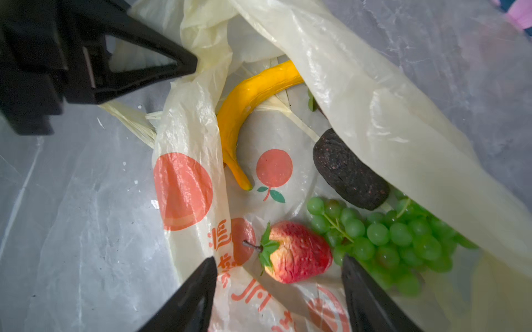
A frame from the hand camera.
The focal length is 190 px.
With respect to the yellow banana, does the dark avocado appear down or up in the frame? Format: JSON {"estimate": "down"}
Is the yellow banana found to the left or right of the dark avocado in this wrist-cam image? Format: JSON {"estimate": "left"}
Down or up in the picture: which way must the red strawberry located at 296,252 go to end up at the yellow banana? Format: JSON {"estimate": "up"}
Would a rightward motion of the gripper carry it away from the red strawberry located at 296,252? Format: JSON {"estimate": false}
